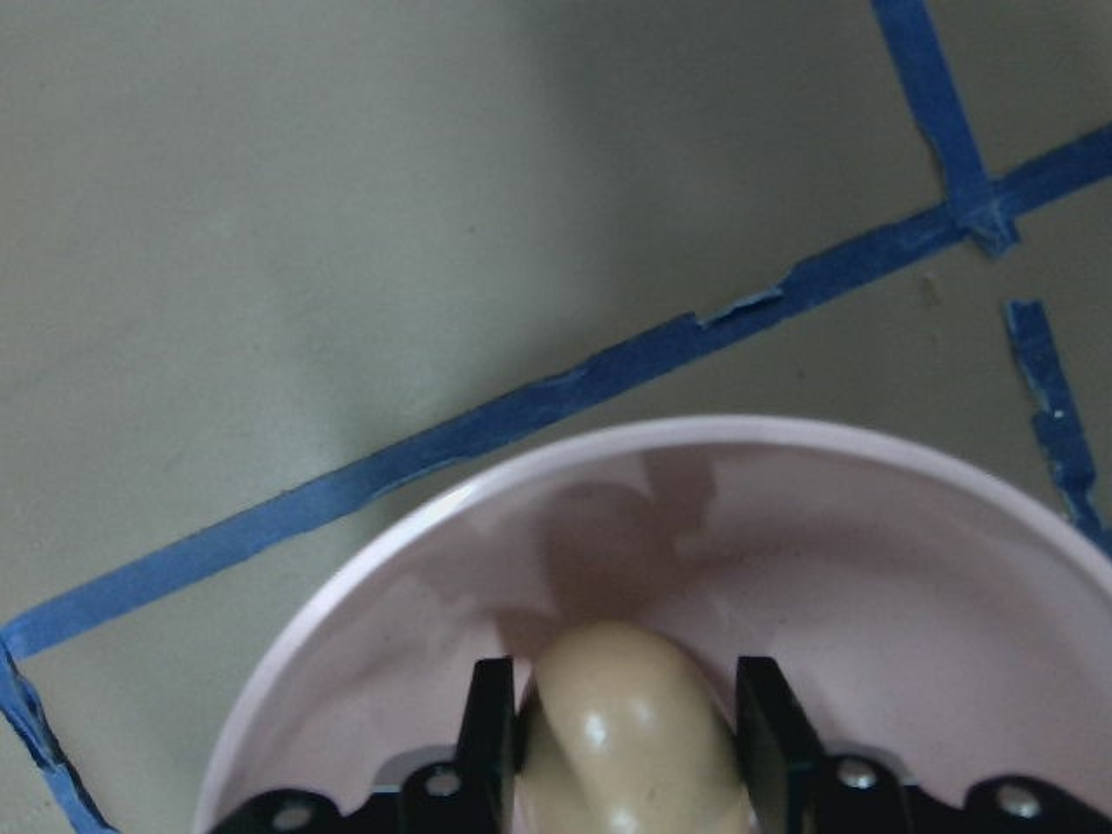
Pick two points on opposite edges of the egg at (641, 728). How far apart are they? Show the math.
Physical size: about 3.8 cm
Edges: (523, 728), (728, 728)
Apparent size = 728 - 523 = 205 px
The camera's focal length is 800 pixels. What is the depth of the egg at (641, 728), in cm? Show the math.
Depth = focal length * physical size / apparent size = 800 * 3.8 / 205 = 14.8 cm
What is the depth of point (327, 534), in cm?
17.8
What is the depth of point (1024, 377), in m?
0.174
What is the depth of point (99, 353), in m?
0.170
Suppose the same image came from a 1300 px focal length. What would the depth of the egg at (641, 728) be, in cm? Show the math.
Depth = focal length * physical size / apparent size = 1300 * 3.8 / 205 = 24.1 cm
